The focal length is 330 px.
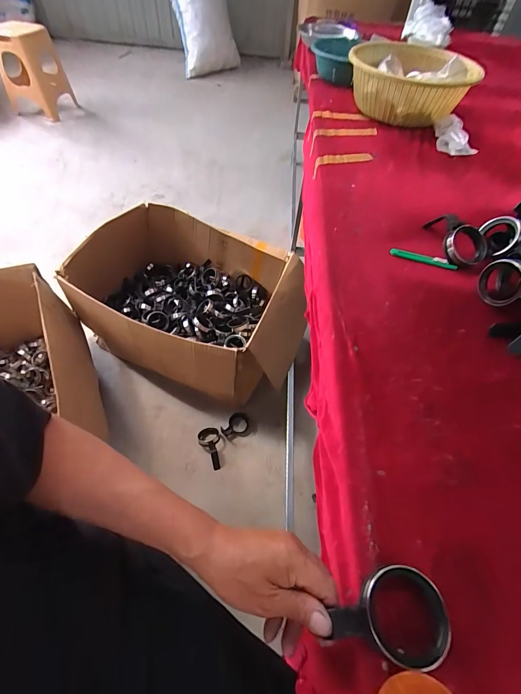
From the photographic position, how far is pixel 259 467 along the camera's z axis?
1.033 metres

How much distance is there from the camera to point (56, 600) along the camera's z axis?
34.4 centimetres

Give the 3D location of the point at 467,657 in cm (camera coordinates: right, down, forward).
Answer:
(18.1, 27.1, 28.5)

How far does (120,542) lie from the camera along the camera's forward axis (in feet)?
1.323

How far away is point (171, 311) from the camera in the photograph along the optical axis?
112.8 cm

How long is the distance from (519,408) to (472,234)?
0.327 metres

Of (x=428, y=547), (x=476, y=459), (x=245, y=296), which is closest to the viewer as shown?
(x=428, y=547)

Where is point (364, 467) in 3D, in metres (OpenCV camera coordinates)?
(0.122, 0.141, 0.381)

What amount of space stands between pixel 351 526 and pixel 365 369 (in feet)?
0.656

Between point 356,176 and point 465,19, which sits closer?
point 356,176

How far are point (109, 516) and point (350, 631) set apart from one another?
0.830 feet

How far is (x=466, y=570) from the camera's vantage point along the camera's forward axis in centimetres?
33.0

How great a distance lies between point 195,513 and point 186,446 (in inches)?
29.39

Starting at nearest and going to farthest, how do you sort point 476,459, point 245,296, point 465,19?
point 476,459 → point 245,296 → point 465,19

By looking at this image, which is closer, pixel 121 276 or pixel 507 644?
pixel 507 644

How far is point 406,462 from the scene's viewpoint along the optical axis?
15.20 inches

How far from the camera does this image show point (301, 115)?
93.39 inches

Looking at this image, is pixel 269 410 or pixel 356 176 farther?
pixel 269 410

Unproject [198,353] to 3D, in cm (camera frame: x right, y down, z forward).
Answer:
(-16.9, 1.9, 89.3)

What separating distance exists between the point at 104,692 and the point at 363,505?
0.314m

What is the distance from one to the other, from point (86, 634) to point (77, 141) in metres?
2.580

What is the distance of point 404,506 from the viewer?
361mm

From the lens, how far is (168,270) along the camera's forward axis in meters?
1.358
